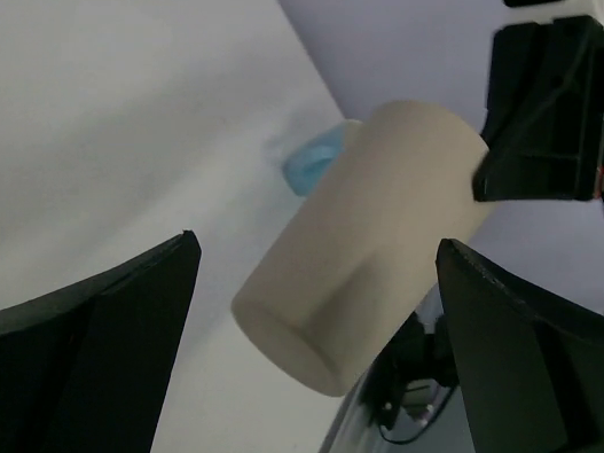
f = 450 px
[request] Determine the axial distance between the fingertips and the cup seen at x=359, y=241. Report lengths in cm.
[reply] 2.6
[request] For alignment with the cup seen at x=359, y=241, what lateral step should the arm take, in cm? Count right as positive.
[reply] 1.6
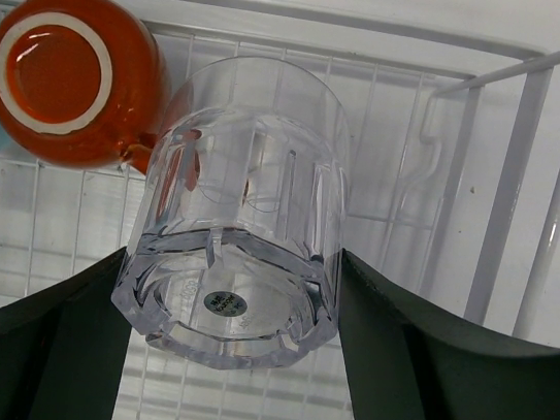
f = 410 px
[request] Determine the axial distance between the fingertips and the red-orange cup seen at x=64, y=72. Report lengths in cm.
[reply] 7.0
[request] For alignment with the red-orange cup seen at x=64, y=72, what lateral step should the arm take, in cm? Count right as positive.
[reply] -7.5
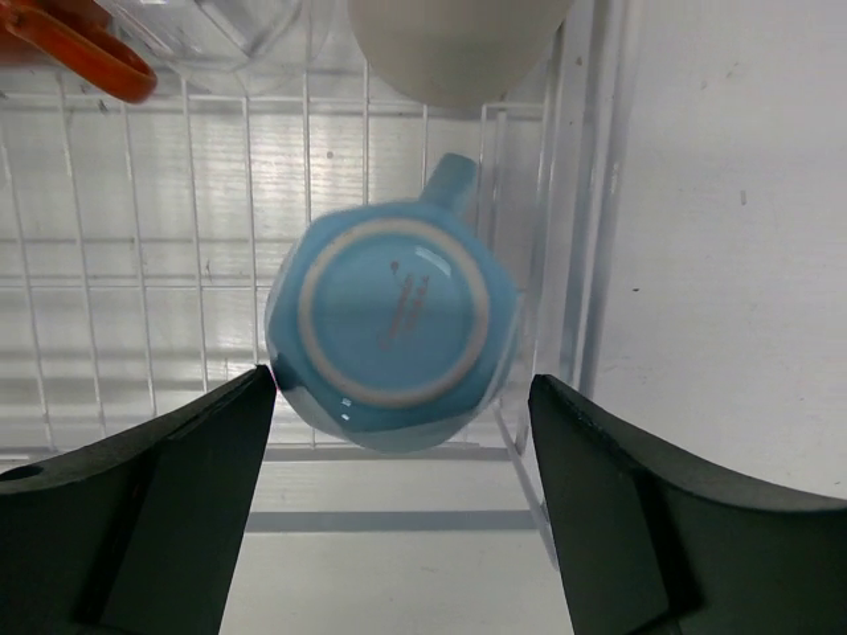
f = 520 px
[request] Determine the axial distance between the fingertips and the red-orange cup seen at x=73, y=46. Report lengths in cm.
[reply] 10.2
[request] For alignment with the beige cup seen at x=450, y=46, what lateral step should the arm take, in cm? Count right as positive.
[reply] 1.3
